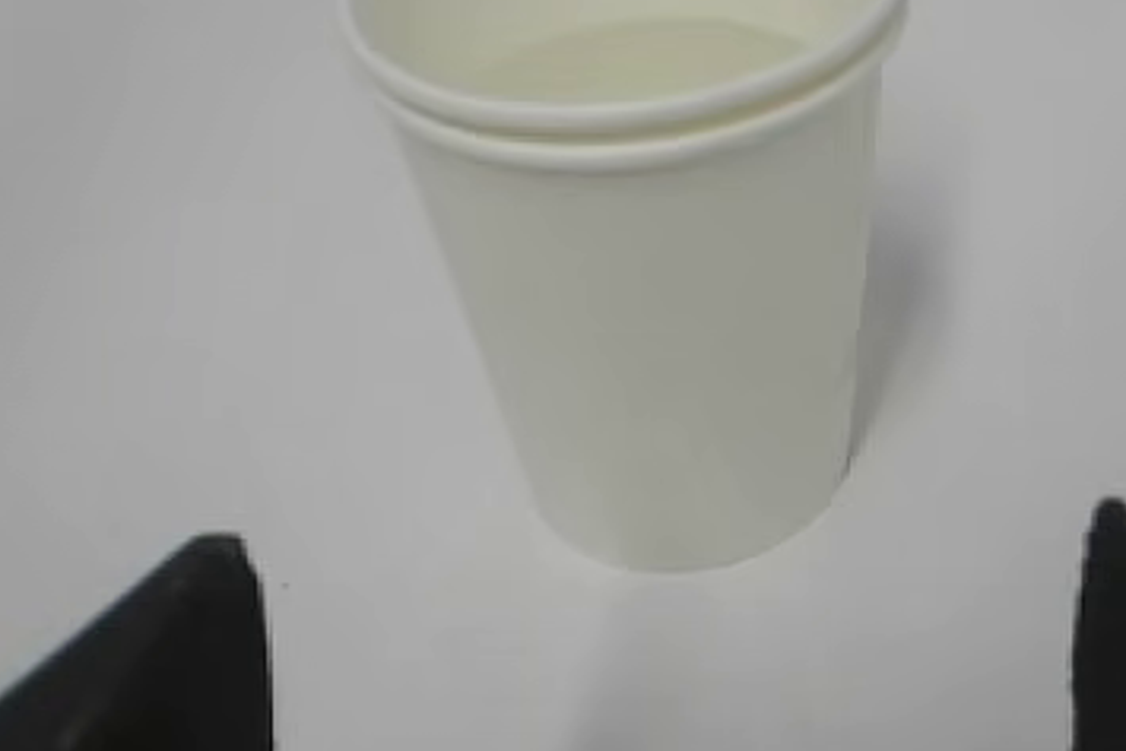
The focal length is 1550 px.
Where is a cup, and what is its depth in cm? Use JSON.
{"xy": [620, 45], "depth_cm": 23.5}
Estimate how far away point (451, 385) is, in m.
0.277
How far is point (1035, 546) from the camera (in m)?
0.236
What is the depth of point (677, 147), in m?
0.174
